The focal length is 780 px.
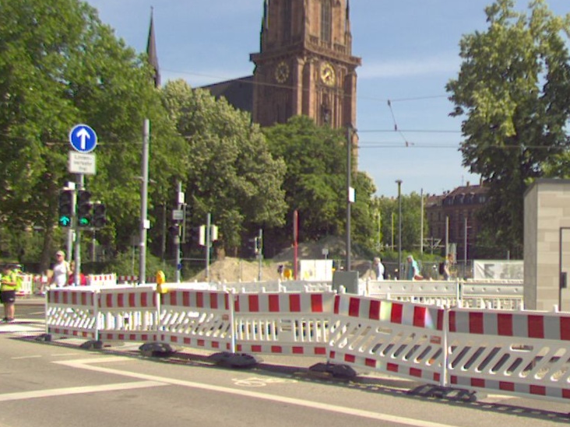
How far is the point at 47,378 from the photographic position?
10880 millimetres

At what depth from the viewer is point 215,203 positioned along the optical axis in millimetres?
62615

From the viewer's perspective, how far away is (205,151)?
6531 cm

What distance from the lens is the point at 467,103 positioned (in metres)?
56.3

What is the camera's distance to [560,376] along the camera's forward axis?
11.4m

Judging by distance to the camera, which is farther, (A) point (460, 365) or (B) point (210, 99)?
(B) point (210, 99)

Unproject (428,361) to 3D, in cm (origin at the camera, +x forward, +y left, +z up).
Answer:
(1242, -236, -235)

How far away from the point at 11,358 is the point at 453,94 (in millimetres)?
51143

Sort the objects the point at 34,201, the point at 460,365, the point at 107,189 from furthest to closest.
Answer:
1. the point at 107,189
2. the point at 34,201
3. the point at 460,365

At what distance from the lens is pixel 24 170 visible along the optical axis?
169ft

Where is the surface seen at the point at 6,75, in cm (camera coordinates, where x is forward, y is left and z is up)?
(5398, 1791, 874)

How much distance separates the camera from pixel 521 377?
1155 centimetres

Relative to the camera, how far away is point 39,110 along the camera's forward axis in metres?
51.8

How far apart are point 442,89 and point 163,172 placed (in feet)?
69.5

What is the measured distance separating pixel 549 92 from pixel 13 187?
36.8 m

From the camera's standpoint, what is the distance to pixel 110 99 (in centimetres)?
5384

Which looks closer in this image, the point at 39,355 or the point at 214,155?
the point at 39,355

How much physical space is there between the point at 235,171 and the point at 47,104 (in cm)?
1639

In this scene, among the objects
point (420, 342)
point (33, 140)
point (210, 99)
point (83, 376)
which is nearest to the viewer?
point (83, 376)

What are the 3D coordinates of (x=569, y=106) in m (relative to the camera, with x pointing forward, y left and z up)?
(54.30, -20.60, 7.53)

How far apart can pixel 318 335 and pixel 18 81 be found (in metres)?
40.9

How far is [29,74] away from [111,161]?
7.76 metres

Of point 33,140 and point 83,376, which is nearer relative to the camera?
point 83,376
